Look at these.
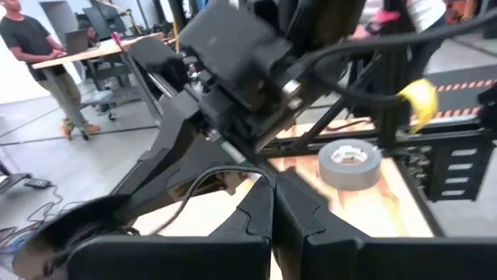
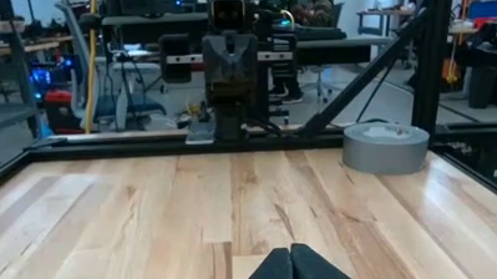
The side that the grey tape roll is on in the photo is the right.
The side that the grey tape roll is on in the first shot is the right.
